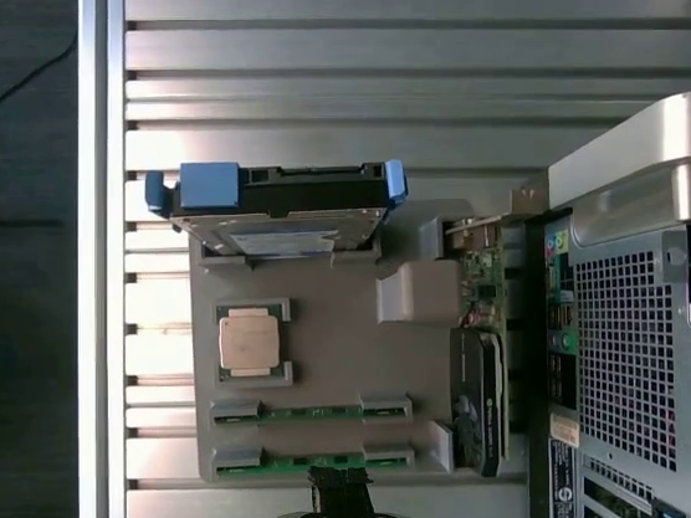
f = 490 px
Which of the expansion card and the grey holder tray is at the greater distance from the camera?

expansion card

What would a ruler say the expansion card is, lengthwise? Answer in millimetres. Digits only.

154

I'd like to know the distance between the grey holder tray @ [415, 298] and the slatted metal desk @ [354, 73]. Answer in millimetres. Digits only.

236

Distance, the computer case @ [639, 348] to the expansion card @ [477, 372]? Answer in millimetres. Digits only.

88

